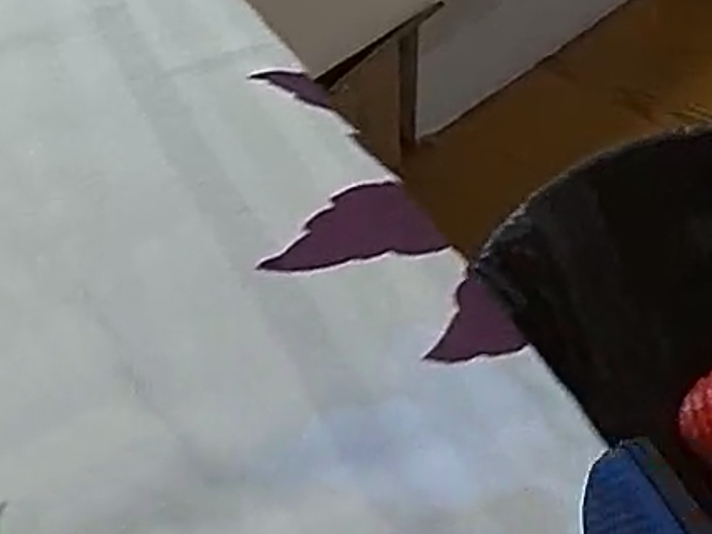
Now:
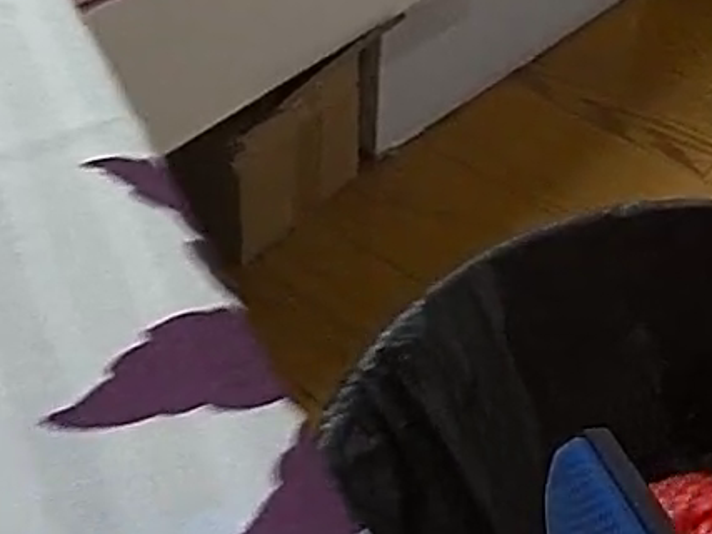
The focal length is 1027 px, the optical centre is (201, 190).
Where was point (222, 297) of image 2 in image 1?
[386, 174]
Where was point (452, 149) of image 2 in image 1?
[488, 134]
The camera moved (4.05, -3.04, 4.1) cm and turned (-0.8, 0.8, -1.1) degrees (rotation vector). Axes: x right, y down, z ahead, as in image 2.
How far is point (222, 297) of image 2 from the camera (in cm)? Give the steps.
Match in image 1: (386, 174)
Lens distortion: small
With the camera's turn undone = (386, 174) rotated by (0.8, -0.8, 1.1) degrees = (372, 163)
Shift in x = 372 − 222 = 150 px
Pixels from centre = 372 − 201 = 171 px
Depth = (focal length × move right − pixels from centre × move ahead) ÷ shift = (1027 × 4.05 − 171 × 4.1) ÷ 150 = (4159.35 − 701.1) ÷ 150 = 3458.25 ÷ 150 = 23.1 cm
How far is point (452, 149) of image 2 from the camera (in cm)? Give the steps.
Match in image 1: (488, 134)
Lens distortion: too large to triangulate
Depth by eye ≈ 123.5 cm
